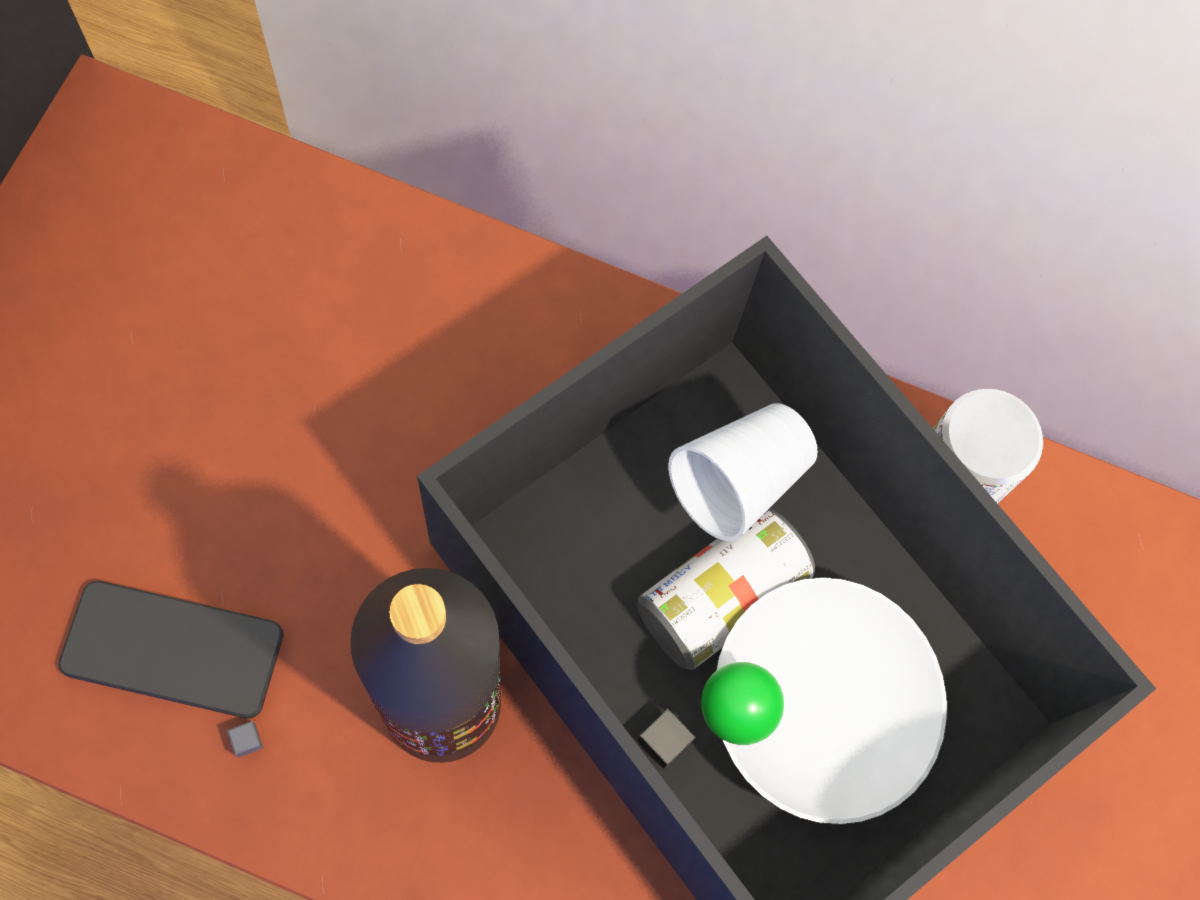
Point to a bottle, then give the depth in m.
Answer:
(430,662), 0.857 m

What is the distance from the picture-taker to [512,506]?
1171 millimetres

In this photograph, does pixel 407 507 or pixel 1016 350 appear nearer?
pixel 407 507

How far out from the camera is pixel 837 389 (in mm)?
1104

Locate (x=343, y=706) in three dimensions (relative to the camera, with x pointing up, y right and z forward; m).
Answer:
(-0.189, -0.189, 1.118)

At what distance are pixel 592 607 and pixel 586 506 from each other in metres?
0.080

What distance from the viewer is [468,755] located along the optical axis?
111.2cm

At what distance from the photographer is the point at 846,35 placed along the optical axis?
129.0 centimetres

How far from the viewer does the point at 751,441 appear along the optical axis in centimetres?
105.8

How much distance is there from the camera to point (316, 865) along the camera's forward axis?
108.1cm

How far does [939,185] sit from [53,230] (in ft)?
2.604

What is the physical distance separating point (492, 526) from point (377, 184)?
30.9cm

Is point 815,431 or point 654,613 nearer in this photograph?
point 654,613

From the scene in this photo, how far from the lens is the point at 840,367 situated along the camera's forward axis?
1077 millimetres

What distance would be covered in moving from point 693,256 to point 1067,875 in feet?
2.877

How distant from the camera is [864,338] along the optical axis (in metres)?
1.780

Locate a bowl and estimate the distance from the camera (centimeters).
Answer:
(840, 700), 113.0 centimeters

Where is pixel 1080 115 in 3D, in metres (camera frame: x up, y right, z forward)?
(0.278, 0.400, 1.264)

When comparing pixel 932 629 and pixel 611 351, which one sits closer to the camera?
pixel 611 351
